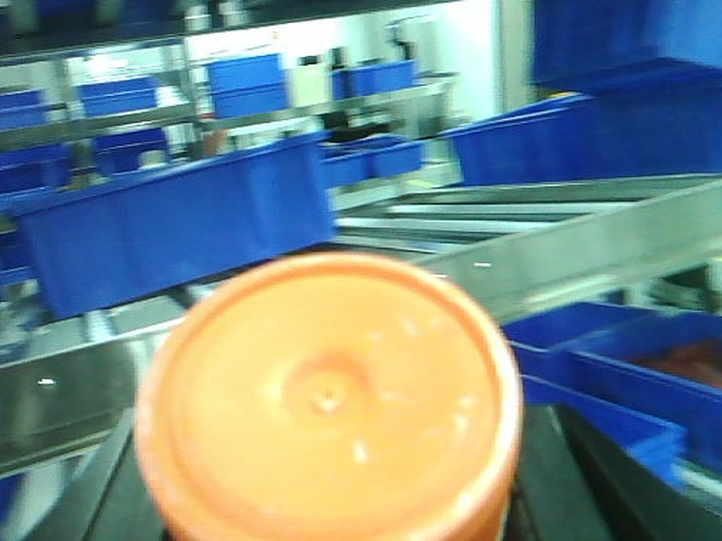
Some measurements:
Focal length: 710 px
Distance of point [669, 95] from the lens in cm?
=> 118.5 cm
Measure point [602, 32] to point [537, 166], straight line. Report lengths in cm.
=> 33.4 cm
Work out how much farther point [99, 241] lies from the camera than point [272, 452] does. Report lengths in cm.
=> 91.7 cm
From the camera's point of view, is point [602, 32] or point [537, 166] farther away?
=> point [537, 166]
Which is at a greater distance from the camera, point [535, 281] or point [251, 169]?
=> point [251, 169]
